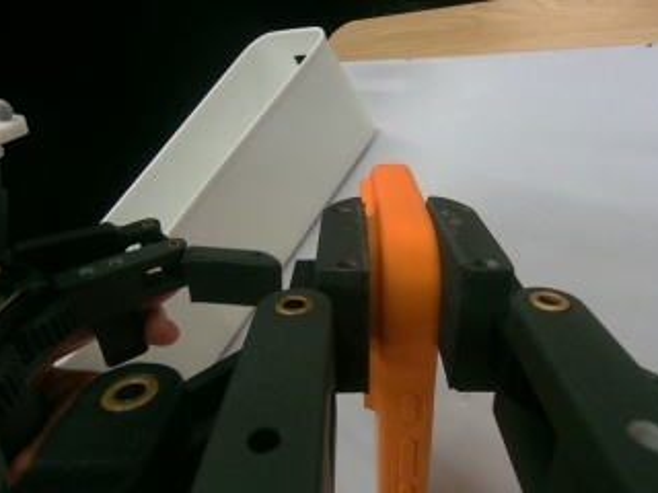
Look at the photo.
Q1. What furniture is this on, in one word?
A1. Table

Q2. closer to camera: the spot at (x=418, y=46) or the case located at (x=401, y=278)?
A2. the case located at (x=401, y=278)

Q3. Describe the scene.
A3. A dark gripper holds an orange object, which looks like a phone in a case, upright between its two jaws. Behind it is a long white open container, with part of another gripper and a hand at the left. They are over a white surface with a wooden edge visible at the top.

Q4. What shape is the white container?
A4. A long, open rectangular box

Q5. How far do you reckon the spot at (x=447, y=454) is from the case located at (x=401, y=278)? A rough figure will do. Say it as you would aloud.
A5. seventeen centimetres

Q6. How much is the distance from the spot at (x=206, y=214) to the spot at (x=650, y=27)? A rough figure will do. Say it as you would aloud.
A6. thirty-four centimetres

